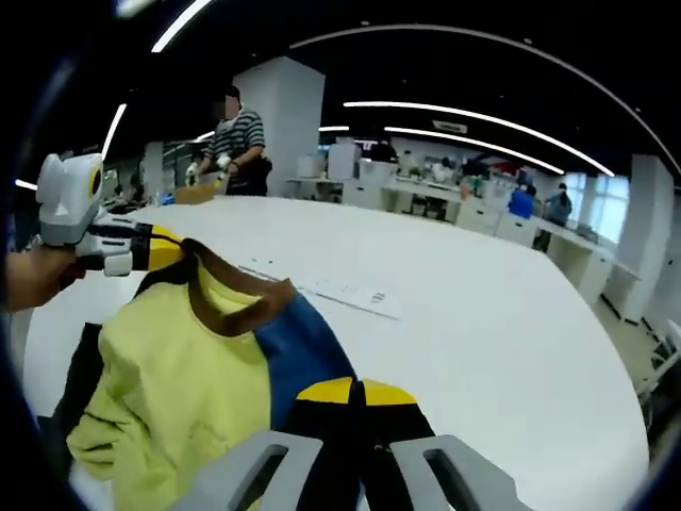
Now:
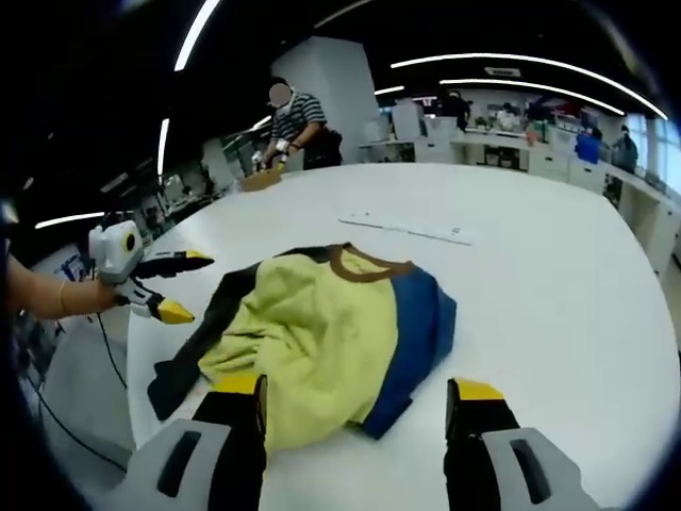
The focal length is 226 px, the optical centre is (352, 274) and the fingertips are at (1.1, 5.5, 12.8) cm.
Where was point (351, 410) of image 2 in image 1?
out of view
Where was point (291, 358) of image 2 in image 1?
[152, 482]
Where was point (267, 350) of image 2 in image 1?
[124, 460]
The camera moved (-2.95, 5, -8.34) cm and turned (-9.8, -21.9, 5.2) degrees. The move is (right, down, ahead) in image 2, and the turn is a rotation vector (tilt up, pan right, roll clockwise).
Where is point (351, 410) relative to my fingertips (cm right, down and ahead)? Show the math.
In image 1: out of view, so can't triangulate
Depth ~ 14.0 cm
Right of the camera ~ -0.1 cm
Down from the camera ~ 9.6 cm
Offset = (right, down, depth) - fingertips = (-0.1, 9.6, 14.0) - (1.1, 5.5, 12.8) = (-1.2, 4.1, 1.2) cm
If I closed now, would that point be between the fingertips? no
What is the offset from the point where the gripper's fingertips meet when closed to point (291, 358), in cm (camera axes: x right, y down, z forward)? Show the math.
In image 1: (152, 482)
Lens distortion: too large to triangulate
Depth ~ 19.3 cm
Right of the camera ~ -5.7 cm
Down from the camera ~ 7.7 cm
Offset = (right, down, depth) - fingertips = (-5.7, 7.7, 19.3) - (1.1, 5.5, 12.8) = (-6.8, 2.2, 6.5) cm
If I closed now, would that point be between the fingertips? no
